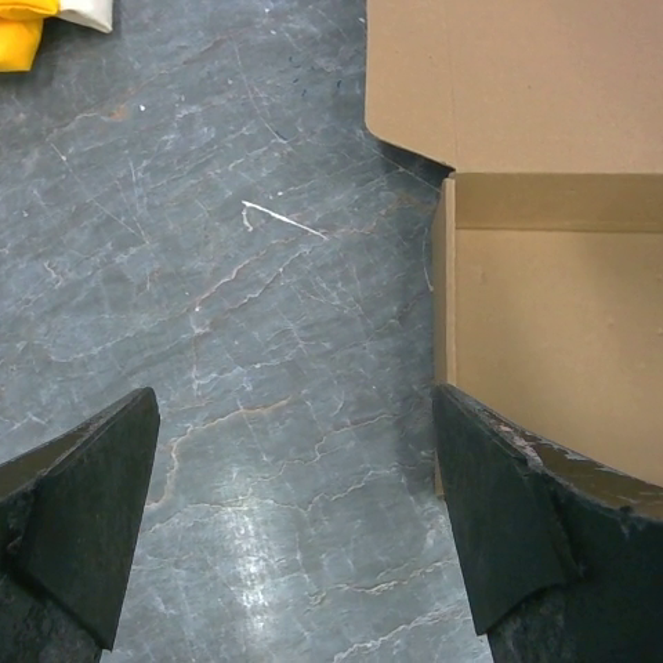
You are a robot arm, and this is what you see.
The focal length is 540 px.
Query: If the lid near column 485, row 86 were pushed farther away from the gripper in the camera view, which side of the gripper would it end up on, right or left?
Result: Right.
Query: Scanning the photo from its left edge to its right, does the centre come after or before the lid near column 485, row 86?
Result: Before.
